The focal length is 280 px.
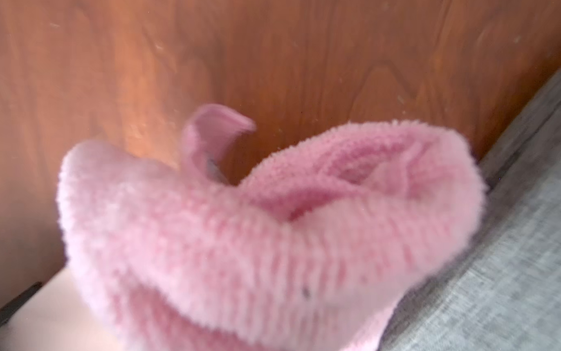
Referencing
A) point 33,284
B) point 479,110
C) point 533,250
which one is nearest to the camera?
point 533,250

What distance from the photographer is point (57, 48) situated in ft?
0.445

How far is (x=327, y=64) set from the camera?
0.121 meters

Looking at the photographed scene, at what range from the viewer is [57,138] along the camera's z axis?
0.505ft

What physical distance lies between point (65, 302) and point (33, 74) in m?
0.134

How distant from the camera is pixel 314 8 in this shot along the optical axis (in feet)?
0.375

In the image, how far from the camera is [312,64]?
121mm

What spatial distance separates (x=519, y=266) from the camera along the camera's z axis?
10.0cm

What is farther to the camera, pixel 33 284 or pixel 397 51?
pixel 33 284

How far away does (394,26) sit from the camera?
0.113 m

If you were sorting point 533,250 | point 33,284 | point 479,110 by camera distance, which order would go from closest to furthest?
1. point 533,250
2. point 479,110
3. point 33,284

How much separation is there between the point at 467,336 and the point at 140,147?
171 millimetres

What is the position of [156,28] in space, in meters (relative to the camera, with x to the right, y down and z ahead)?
(-0.059, -0.065, 0.126)

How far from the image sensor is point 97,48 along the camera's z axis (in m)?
0.133

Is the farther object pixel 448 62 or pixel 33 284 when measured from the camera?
pixel 33 284

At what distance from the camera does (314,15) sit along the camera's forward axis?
11.5cm

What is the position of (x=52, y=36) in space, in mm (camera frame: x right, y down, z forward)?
(-118, -67, 134)

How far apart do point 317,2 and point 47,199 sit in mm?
195

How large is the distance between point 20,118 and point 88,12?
0.079 m

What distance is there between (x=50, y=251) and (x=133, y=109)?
0.127m

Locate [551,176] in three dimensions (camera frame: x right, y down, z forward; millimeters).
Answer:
(85, 0, 92)

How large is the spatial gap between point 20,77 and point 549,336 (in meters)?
0.269
